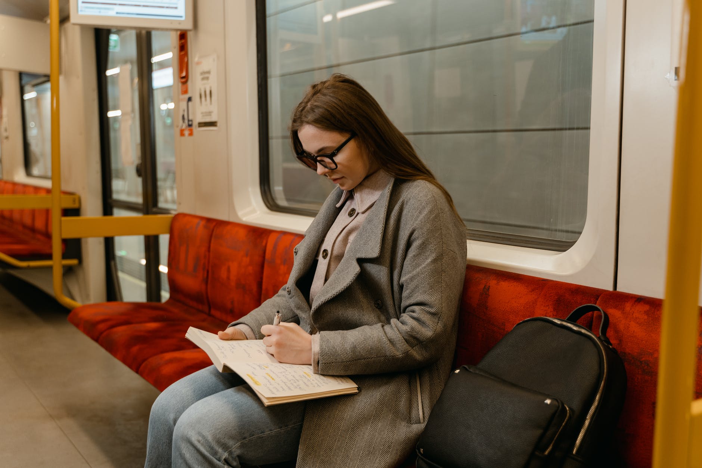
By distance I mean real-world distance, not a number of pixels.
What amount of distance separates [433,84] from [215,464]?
5.34 feet

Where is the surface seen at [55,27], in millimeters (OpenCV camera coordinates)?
(-1646, -1153, 3369)

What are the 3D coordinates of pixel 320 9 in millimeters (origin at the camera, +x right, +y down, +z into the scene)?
(-152, -1130, 3047)

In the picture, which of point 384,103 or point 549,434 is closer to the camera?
point 549,434

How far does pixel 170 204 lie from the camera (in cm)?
460

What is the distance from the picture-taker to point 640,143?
4.94ft

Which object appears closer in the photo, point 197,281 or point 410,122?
point 410,122

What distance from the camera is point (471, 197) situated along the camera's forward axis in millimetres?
2266

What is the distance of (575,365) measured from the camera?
125cm

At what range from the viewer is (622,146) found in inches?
61.1

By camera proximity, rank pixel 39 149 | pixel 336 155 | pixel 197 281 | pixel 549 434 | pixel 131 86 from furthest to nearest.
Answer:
pixel 39 149, pixel 131 86, pixel 197 281, pixel 336 155, pixel 549 434

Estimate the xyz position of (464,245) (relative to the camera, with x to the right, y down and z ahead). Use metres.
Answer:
(0.31, 0.03, 1.65)

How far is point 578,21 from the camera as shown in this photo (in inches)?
72.3

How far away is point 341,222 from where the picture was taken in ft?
5.94

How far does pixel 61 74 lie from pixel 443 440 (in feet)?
18.5

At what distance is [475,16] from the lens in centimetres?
221

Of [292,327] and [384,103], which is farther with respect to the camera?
[384,103]

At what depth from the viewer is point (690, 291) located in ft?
1.48

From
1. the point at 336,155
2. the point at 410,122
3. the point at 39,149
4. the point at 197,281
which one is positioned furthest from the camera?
the point at 39,149

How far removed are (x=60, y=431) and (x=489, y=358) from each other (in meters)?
2.27

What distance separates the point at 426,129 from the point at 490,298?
955mm

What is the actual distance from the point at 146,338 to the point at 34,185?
4318 mm

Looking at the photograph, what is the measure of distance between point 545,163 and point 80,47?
460cm
